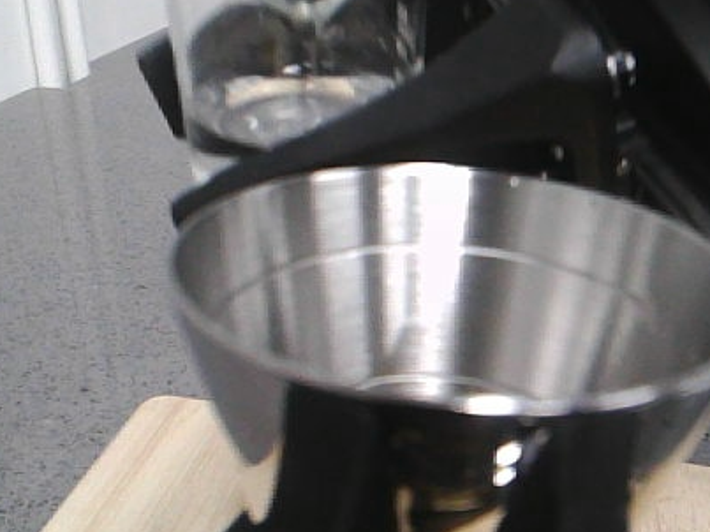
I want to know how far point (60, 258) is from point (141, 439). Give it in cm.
20.2 cm.
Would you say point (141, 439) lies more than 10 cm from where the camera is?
Yep.
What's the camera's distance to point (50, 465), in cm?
34.2 cm.
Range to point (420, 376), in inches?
5.5 in.
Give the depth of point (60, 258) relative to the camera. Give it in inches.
19.6 in.
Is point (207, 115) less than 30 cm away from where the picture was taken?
Yep.
